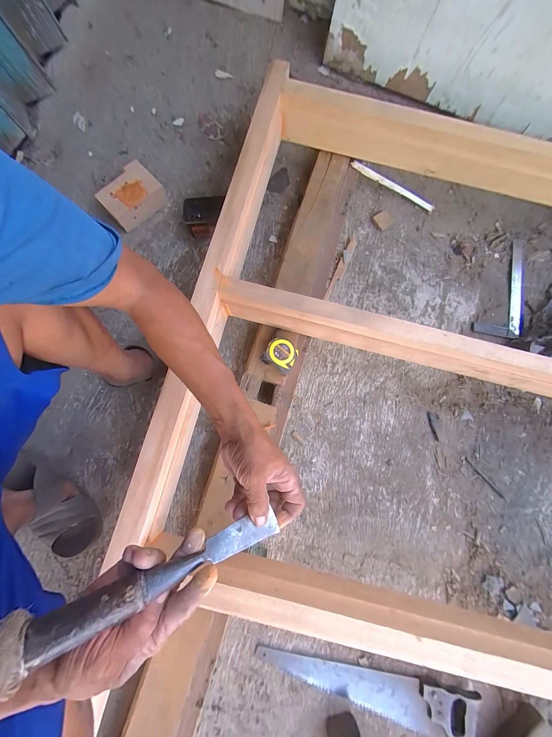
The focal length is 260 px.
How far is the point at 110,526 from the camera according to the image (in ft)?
1.827

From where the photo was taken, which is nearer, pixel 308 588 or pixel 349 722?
pixel 308 588

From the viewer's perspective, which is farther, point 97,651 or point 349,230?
point 349,230

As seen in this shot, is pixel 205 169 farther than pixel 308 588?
Yes

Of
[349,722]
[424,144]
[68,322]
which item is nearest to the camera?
[68,322]

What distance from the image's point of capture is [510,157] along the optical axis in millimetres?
623

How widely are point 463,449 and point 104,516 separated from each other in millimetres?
870

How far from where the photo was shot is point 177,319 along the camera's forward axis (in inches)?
12.78

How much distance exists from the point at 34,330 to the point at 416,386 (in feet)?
2.435

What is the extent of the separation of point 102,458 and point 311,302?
0.589 m

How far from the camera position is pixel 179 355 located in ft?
1.077

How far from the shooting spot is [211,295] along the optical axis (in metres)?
0.497

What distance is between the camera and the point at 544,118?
0.866m

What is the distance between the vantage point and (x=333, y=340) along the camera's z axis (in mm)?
578

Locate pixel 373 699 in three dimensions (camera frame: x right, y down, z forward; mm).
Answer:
(198, 682, 521)

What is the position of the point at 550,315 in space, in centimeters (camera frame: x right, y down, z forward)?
(76.5, -14.6, 73.5)

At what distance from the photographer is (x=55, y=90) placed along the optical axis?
2.305 feet

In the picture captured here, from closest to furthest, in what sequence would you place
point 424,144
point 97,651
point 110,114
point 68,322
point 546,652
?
point 97,651 → point 68,322 → point 546,652 → point 424,144 → point 110,114

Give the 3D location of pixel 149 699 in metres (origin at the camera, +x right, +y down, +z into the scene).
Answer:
(-0.228, 0.592, 0.448)

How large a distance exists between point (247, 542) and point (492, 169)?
96.4 cm

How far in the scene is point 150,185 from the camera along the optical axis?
2.130ft

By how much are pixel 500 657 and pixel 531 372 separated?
48.4cm

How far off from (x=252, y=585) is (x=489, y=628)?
0.426m
